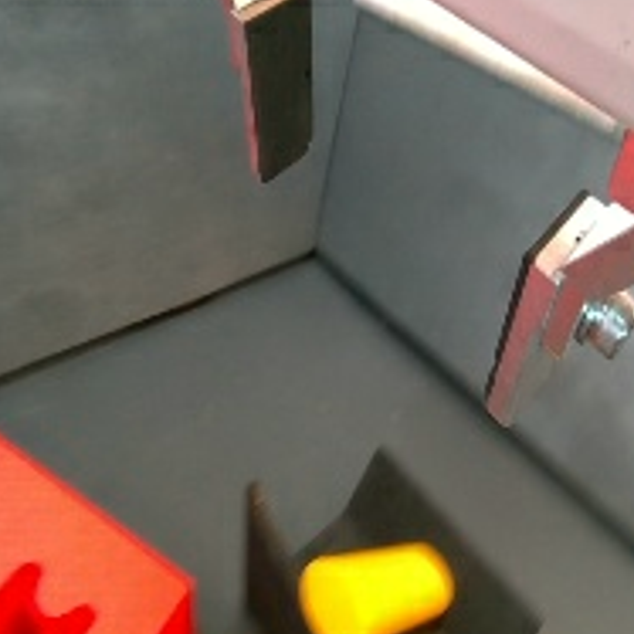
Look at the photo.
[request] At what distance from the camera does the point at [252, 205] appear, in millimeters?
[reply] 500
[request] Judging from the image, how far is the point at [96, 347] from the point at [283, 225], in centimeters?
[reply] 18.8
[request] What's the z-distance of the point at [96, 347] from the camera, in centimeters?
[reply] 41.8
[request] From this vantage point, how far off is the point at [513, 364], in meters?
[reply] 0.115
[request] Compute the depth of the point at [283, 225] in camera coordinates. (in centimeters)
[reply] 51.6
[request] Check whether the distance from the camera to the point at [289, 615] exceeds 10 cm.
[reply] Yes.
